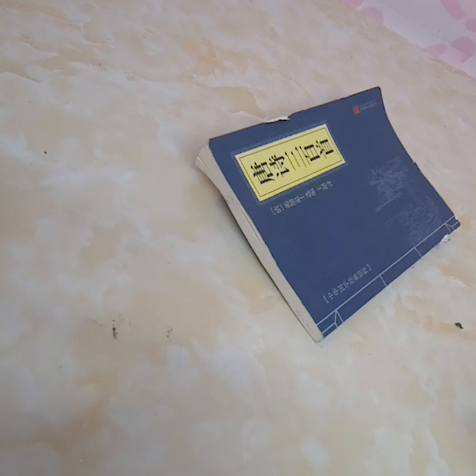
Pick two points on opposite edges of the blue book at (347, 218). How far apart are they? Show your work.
Actual size ≈ 12.6 cm
Edges: (283, 119), (389, 282)
Size in pixels = √((389 - 283)² + (282 - 119)²) = 194 px
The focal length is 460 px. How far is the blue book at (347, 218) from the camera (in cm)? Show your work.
Distance from the camera = focal length · actual size / size in pixels = 460 · 12.6 / 194 = 29.9 cm
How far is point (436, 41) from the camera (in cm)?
55.2
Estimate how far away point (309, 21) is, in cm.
44.5
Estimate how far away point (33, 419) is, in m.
0.20
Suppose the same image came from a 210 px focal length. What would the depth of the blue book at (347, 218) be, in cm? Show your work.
Distance from the camera = focal length · actual size / size in pixels = 210 · 12.6 / 194 = 13.6 cm
